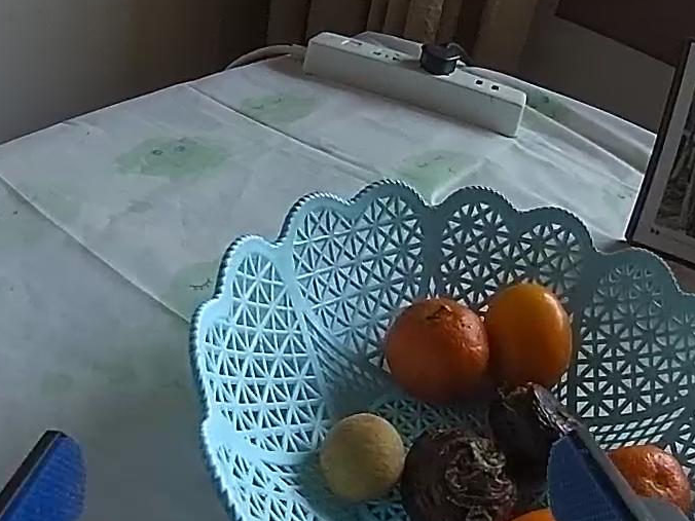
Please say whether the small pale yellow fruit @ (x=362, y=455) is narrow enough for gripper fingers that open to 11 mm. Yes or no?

no

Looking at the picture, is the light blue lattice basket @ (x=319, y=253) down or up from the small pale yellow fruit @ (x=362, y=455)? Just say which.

up

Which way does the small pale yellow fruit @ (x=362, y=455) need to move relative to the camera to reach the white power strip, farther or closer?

farther

